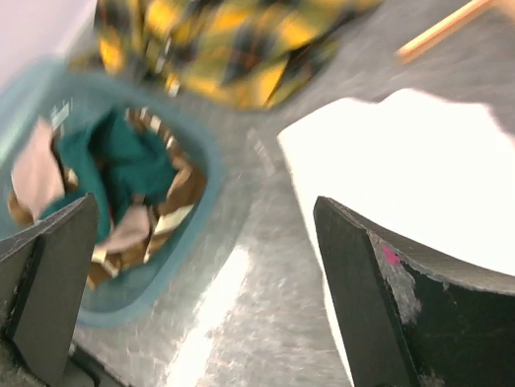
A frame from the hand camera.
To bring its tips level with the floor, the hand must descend twelve inches.
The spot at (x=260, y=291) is zero inches above the floor.
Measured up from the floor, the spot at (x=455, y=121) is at two inches.
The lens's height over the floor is eighteen inches.
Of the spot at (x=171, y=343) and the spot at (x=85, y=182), the spot at (x=171, y=343) is lower.
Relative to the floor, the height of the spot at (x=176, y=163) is three inches.
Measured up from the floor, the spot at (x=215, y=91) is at two inches.
